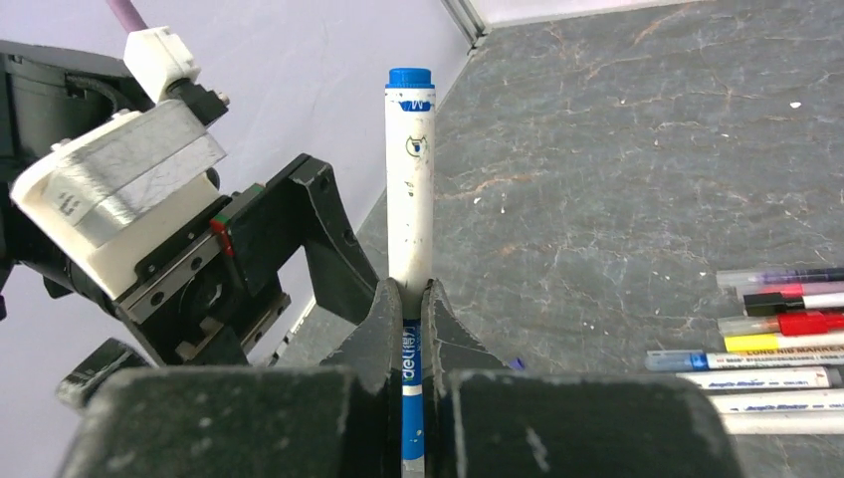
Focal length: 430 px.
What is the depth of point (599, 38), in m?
0.57
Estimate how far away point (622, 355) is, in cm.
36.6
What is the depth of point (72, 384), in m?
0.13
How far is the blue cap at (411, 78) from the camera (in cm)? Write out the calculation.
Physical span ~ 1.2 cm
Opposite edges: (389, 78), (431, 78)
Span in the image = 431 - 389 = 42 px
Distance from the camera = focal length * physical span / span in the image = 430 * 1.2 / 42 = 12.3 cm
